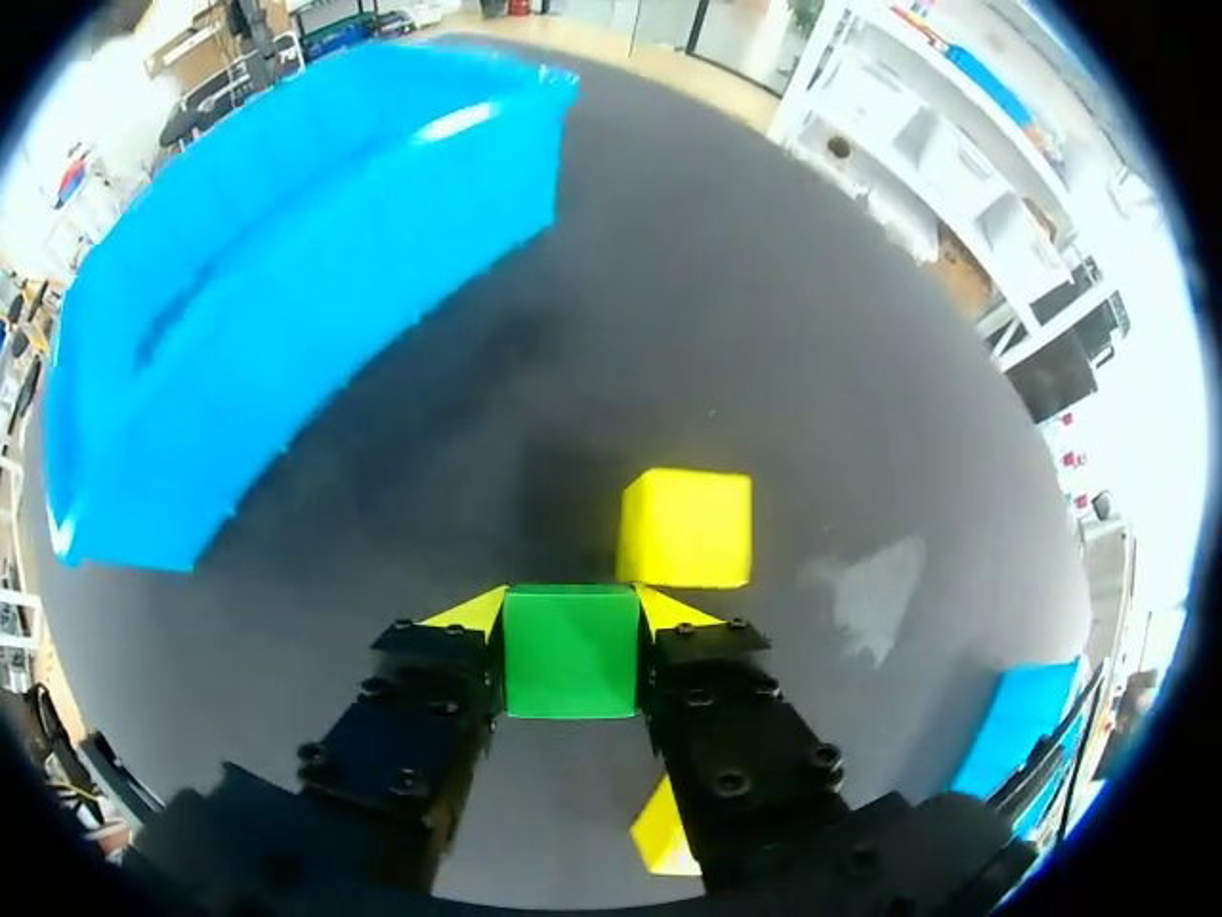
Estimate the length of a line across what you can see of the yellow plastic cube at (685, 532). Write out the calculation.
Real size ≈ 3.0 cm
Endpoints: (684, 586), (688, 470)
Size in the image = √((688 - 684)² + (586 - 470)²) = 116 px
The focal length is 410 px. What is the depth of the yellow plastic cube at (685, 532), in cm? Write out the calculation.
Distance = focal length × real size / size in the image = 410 × 3.0 / 116 = 10.6 cm
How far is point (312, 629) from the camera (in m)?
0.104
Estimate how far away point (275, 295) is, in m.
0.076
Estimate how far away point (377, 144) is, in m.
0.069
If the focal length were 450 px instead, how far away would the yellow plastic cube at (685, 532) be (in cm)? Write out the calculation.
Distance = focal length × real size / size in the image = 450 × 3.0 / 116 = 11.6 cm
